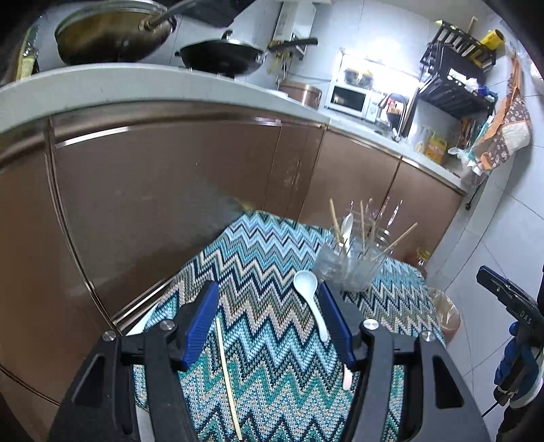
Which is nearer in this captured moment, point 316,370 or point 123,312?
point 316,370

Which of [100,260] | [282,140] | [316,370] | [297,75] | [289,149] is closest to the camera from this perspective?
[100,260]

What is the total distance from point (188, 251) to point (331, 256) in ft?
0.986

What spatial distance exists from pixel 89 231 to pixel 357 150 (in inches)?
46.11

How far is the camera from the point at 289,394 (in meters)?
0.221

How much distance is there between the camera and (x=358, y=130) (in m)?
0.962

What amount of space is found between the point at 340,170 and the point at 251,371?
1.104 meters

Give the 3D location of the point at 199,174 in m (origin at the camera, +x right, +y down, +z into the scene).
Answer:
(-0.127, -0.101, 0.361)

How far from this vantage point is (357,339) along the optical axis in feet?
0.230

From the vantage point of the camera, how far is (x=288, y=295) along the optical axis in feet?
1.261

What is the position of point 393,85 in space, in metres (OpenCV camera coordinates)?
(0.980, -1.128, 1.131)

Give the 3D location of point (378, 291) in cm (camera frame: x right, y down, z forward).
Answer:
(26.4, 15.1, 43.9)

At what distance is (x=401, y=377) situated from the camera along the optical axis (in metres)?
0.245

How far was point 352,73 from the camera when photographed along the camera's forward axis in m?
1.193

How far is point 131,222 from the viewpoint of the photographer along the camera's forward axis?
262 millimetres

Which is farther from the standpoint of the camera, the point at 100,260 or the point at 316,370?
the point at 316,370

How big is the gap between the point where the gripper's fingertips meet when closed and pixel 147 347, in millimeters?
85

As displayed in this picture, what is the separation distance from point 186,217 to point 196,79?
251 mm

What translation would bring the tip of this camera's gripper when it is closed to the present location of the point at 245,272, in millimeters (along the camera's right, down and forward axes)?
(-47, 52, 282)

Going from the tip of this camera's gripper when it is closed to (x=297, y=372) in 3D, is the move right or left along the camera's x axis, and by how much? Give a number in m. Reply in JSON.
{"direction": "right", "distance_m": 0.043}

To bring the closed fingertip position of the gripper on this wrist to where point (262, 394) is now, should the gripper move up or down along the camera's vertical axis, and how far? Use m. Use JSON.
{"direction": "down", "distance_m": 0.188}

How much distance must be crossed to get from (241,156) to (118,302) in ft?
1.320

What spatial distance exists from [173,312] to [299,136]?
712mm

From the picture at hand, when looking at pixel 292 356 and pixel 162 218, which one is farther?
pixel 162 218

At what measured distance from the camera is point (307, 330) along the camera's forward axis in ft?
1.059

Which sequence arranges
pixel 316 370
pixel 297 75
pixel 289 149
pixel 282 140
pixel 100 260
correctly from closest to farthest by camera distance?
pixel 100 260 < pixel 316 370 < pixel 282 140 < pixel 289 149 < pixel 297 75

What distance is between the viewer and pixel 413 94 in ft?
3.489
